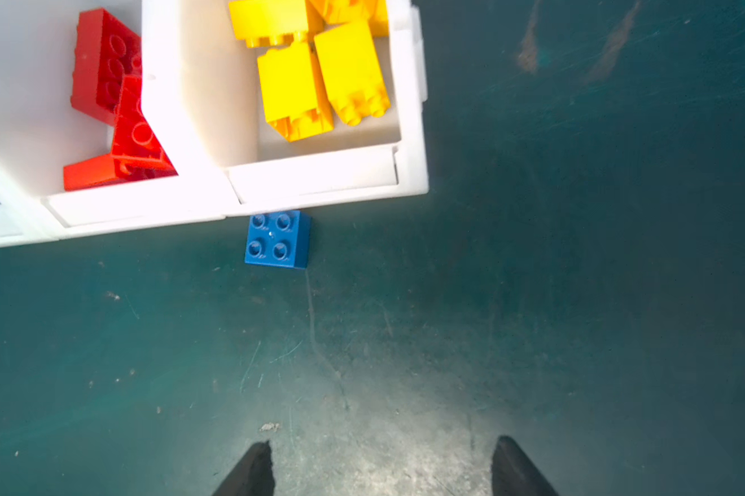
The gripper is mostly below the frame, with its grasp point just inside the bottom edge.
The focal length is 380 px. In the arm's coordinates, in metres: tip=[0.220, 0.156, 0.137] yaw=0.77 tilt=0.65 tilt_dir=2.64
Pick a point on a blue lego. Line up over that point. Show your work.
Blue lego: pixel (279, 232)
Spot straight below the gripper: (417, 374)
Error right in the picture ≈ -0.080 m
Error up in the picture ≈ 0.077 m
Picture right, in the arm's axes = (cos(yaw), sin(yaw)) = (cos(0.77), sin(0.77)) = (0.718, 0.696)
Picture up, in the arm's axes = (-sin(yaw), cos(yaw)) = (-0.696, 0.718)
Move = error right * picture right + error up * picture up = -0.080 * (0.718, 0.696) + 0.077 * (-0.696, 0.718) = (-0.111, 0.000) m
Target = tip + move = (0.220, 0.156) + (-0.111, 0.000) = (0.109, 0.156) m
Length of the move = sqrt((-0.111)^2 + 0.000^2) = 0.111 m
Lined up before moving (within 0.02 m)? 0.111 >= 0.02, so no
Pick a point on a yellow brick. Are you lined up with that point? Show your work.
Yellow brick: pixel (271, 21)
Spot straight below the gripper: (417, 374)
Error right in the picture ≈ -0.080 m
Error up in the picture ≈ 0.193 m
Picture right, in the arm's axes = (cos(yaw), sin(yaw)) = (cos(0.77), sin(0.77)) = (0.718, 0.696)
Picture up, in the arm's axes = (-sin(yaw), cos(yaw)) = (-0.696, 0.718)
Move = error right * picture right + error up * picture up = -0.080 * (0.718, 0.696) + 0.193 * (-0.696, 0.718) = (-0.192, 0.083) m
Target = tip + move = (0.220, 0.156) + (-0.192, 0.083) = (0.028, 0.239) m
Length of the move = sqrt((-0.192)^2 + 0.083^2) = 0.209 m
Lined up (within 0.02 m)? 0.209 >= 0.02, so no
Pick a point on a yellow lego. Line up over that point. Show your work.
Yellow lego: pixel (290, 75)
Spot straight below the gripper: (417, 374)
Error right in the picture ≈ -0.068 m
Error up in the picture ≈ 0.160 m
Picture right, in the arm's axes = (cos(yaw), sin(yaw)) = (cos(0.77), sin(0.77)) = (0.718, 0.696)
Picture up, in the arm's axes = (-sin(yaw), cos(yaw)) = (-0.696, 0.718)
Move = error right * picture right + error up * picture up = -0.068 * (0.718, 0.696) + 0.160 * (-0.696, 0.718) = (-0.160, 0.068) m
Target = tip + move = (0.220, 0.156) + (-0.160, 0.068) = (0.060, 0.224) m
Length of the move = sqrt((-0.160)^2 + 0.068^2) = 0.174 m
Lined up before moving (within 0.02 m)? 0.174 >= 0.02, so no
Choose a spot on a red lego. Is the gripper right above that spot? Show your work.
Red lego: pixel (109, 47)
Spot straight below the gripper: (417, 374)
Error right in the picture ≈ -0.203 m
Error up in the picture ≈ 0.200 m
Picture right, in the arm's axes = (cos(yaw), sin(yaw)) = (cos(0.77), sin(0.77)) = (0.718, 0.696)
Picture up, in the arm's axes = (-sin(yaw), cos(yaw)) = (-0.696, 0.718)
Move = error right * picture right + error up * picture up = -0.203 * (0.718, 0.696) + 0.200 * (-0.696, 0.718) = (-0.285, 0.002) m
Target = tip + move = (0.220, 0.156) + (-0.285, 0.002) = (-0.065, 0.158) m
Length of the move = sqrt((-0.285)^2 + 0.002^2) = 0.285 m
Lined up (within 0.02 m)? 0.285 >= 0.02, so no
